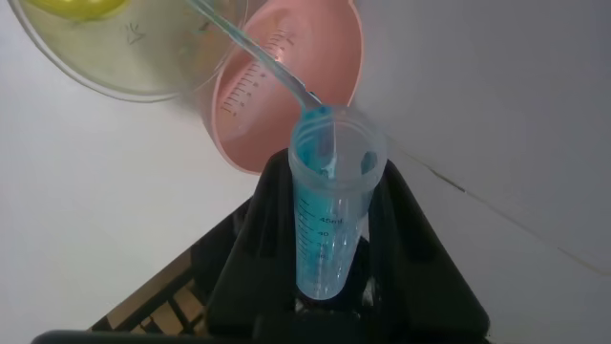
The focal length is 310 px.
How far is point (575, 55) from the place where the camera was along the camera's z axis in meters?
0.208

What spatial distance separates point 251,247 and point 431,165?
0.357 metres

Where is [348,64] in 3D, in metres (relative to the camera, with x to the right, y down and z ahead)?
(0.041, -0.098, 0.275)

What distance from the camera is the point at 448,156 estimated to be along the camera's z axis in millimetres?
360

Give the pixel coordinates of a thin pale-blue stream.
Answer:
(263,59)

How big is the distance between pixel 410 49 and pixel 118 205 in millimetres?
310

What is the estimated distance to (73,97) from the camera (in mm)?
200

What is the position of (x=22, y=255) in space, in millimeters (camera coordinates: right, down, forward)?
(-216, 62, 236)

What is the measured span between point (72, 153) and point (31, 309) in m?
0.159

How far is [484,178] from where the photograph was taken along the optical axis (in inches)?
13.37

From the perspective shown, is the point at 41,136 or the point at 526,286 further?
the point at 526,286

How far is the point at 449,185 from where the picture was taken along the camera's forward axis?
39.2 cm

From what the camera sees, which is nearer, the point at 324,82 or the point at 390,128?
the point at 324,82

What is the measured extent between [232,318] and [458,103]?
0.307 metres

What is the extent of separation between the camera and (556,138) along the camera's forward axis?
0.251m

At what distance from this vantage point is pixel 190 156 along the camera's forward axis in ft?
0.969

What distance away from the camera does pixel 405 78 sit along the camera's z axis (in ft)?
1.095

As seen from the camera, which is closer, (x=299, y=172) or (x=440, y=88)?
(x=299, y=172)
